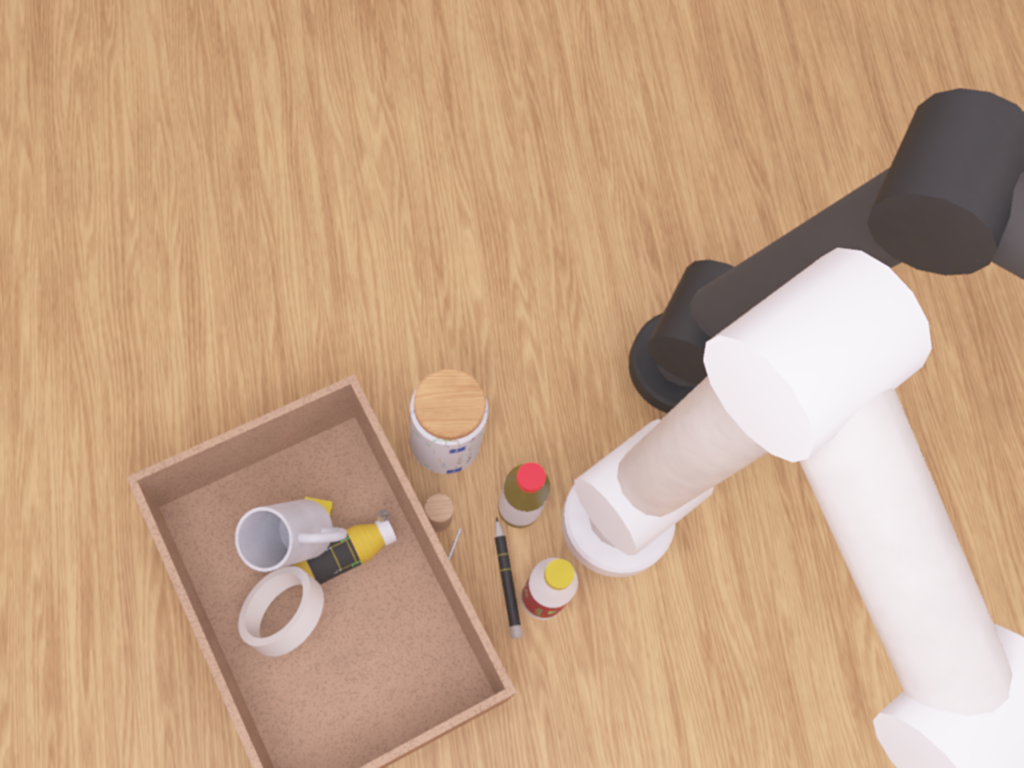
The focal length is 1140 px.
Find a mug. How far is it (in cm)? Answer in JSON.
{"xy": [272, 538], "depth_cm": 123.9}
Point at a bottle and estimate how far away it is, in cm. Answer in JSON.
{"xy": [349, 551], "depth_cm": 125.9}
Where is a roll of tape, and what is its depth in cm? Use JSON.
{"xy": [263, 600], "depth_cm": 123.9}
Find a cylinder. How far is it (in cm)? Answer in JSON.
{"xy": [439, 511], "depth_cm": 127.5}
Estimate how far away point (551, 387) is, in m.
1.393
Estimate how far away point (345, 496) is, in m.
1.322
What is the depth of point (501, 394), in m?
1.385
